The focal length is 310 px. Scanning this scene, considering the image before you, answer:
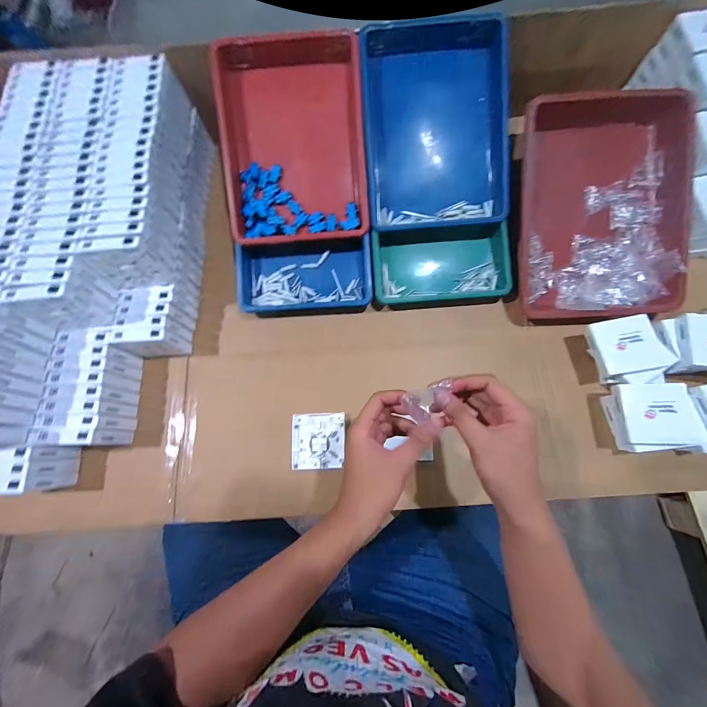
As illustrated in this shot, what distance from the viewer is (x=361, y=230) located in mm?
538

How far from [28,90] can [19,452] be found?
0.566 meters

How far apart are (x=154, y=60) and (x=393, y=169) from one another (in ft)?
1.392

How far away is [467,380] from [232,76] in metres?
0.619

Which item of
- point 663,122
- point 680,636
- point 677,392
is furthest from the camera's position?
point 680,636

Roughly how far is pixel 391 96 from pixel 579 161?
33.8 cm

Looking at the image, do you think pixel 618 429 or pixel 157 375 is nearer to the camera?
pixel 618 429

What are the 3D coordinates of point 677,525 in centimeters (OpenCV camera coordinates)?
(112.3, 59.6, 106.1)

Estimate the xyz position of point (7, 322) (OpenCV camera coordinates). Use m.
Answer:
(-0.470, -0.042, 0.417)

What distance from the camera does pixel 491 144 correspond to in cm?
53.2

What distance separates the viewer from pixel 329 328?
618 mm

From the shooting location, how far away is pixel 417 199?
568 mm

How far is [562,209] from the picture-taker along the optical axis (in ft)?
1.767

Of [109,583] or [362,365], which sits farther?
[109,583]

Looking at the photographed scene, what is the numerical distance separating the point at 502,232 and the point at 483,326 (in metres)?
0.169

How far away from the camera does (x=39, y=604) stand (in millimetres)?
1048

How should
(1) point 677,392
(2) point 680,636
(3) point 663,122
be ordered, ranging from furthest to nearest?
1. (2) point 680,636
2. (3) point 663,122
3. (1) point 677,392

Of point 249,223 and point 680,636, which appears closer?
point 249,223

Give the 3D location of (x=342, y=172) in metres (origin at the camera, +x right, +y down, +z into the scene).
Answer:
(-0.020, -0.324, 0.547)

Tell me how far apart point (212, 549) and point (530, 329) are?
0.637 m

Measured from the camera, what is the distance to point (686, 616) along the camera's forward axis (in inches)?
40.92

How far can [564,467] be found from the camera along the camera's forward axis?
0.490 metres

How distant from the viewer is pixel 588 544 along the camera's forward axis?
45.46 inches
